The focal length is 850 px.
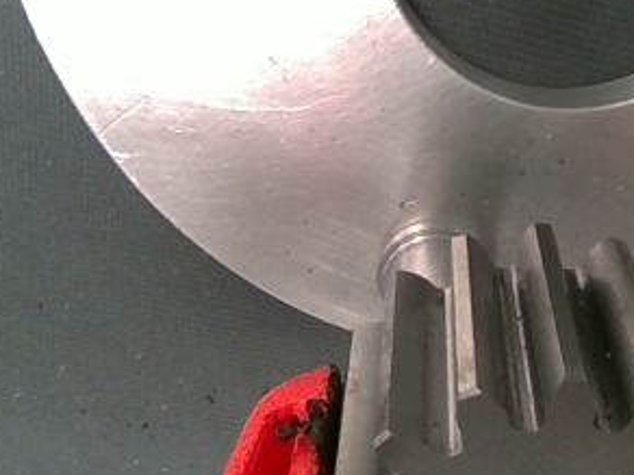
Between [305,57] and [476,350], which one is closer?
[476,350]

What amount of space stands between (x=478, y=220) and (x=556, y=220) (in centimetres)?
1.1

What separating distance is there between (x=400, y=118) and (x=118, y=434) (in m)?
0.08

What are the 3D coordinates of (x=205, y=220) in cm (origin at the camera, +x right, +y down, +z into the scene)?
(-1.5, -0.2, 11.8)

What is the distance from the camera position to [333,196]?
0.12 metres

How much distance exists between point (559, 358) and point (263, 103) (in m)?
0.05

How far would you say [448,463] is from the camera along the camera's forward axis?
0.243 feet

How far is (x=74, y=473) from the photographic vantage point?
0.16 metres

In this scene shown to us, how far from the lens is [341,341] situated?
0.14 m

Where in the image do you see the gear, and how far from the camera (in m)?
(548, 467), 0.073 m

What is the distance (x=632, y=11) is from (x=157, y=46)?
0.198ft

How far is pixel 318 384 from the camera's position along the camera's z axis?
90 millimetres

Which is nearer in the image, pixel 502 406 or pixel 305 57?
pixel 502 406

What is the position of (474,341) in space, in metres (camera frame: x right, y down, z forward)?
(0.014, 0.009, 0.075)

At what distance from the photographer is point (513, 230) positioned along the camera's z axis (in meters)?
0.12

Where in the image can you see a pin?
(413, 257)

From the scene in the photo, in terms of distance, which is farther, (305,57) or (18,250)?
(18,250)

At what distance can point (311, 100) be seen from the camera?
0.353ft

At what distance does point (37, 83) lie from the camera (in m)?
0.12
